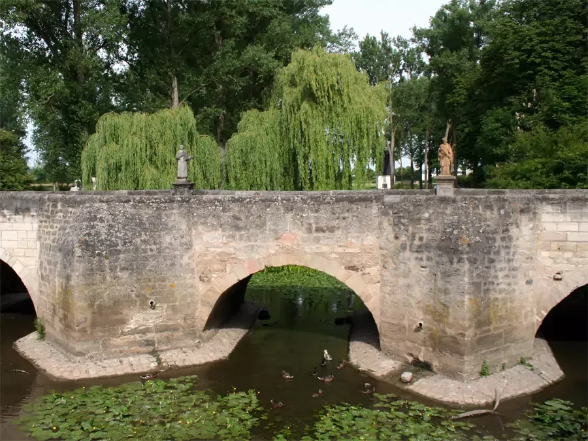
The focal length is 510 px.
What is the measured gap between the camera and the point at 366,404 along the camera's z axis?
9031mm

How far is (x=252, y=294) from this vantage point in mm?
17516

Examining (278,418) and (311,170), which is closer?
(278,418)

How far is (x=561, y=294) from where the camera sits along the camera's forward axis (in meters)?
10.0

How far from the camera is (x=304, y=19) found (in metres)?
29.9

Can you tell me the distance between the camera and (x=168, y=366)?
1056 centimetres

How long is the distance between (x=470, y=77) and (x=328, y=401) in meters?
22.9

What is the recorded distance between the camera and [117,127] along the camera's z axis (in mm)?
18234

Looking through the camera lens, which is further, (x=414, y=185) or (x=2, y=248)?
(x=414, y=185)

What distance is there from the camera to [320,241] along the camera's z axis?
10.7 metres

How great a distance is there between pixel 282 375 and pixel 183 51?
20.1 meters

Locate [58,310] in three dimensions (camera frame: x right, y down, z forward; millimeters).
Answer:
(-5083, 1946, 11094)

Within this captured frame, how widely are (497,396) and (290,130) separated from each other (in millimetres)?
11431

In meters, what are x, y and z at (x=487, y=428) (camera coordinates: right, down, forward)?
(3.05, 3.28, 8.09)

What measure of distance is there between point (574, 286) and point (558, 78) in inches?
579

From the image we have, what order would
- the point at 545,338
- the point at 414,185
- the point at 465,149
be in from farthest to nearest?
the point at 414,185 → the point at 465,149 → the point at 545,338

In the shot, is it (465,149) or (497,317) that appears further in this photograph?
(465,149)

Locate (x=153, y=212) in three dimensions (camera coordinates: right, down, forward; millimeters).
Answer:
(-2982, -167, 10938)

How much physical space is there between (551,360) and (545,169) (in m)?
8.43

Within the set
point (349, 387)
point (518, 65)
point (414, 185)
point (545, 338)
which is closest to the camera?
point (349, 387)

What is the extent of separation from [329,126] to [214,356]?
910 cm

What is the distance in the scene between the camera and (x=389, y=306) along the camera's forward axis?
10500mm

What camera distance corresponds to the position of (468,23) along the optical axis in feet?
107
